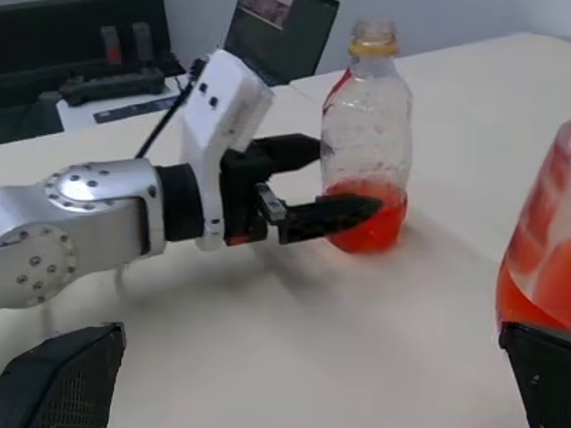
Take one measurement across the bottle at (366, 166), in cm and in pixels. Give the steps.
Real size ≈ 15.4 cm
Edge pixels: (366, 20), (366, 251)
Size in pixels = 251 - 20 = 231 px
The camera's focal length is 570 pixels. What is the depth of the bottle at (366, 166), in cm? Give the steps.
Depth = focal length · real size / size in pixels = 570 · 15.4 / 231 = 38.0 cm
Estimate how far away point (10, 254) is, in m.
0.30
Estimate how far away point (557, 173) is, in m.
0.16
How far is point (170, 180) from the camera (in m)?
0.34
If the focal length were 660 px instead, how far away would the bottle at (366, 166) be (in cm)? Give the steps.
Depth = focal length · real size / size in pixels = 660 · 15.4 / 231 = 44.0 cm
